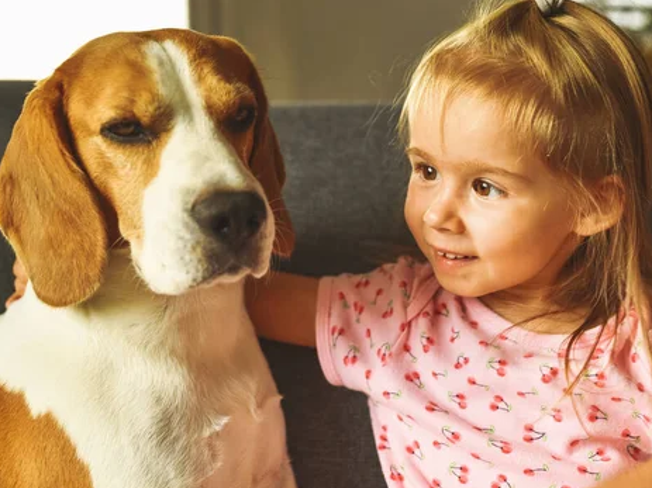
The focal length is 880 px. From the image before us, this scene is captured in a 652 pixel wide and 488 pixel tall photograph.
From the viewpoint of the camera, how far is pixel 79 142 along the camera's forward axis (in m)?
1.14

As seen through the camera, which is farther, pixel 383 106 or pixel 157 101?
pixel 383 106

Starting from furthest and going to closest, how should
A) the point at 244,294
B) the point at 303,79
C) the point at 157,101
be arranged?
the point at 303,79 > the point at 244,294 > the point at 157,101

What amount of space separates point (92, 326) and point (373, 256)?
1.78ft

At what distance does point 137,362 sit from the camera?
3.74ft

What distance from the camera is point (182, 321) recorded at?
117 cm

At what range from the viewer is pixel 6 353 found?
119cm

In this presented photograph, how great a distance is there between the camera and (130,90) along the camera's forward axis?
3.62 feet

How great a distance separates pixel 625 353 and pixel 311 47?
3147 millimetres

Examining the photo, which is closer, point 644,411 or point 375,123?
point 644,411

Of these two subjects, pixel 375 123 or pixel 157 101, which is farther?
pixel 375 123

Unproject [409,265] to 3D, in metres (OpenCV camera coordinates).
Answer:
(0.14, 0.03, 1.44)

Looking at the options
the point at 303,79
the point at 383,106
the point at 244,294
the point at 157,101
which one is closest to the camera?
the point at 157,101

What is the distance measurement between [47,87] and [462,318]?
2.26 feet

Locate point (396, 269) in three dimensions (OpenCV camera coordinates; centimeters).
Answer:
(11, 4, 143)

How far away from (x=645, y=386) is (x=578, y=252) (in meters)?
0.24

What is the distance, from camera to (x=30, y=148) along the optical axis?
3.69 feet

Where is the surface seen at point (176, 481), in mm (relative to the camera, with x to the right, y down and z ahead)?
(-184, 293, 1095)

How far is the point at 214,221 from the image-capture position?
1.04 m

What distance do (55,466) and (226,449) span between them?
0.21 meters

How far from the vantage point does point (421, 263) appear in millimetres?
1459

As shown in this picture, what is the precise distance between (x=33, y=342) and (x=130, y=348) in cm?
14

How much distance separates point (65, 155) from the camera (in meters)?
1.12
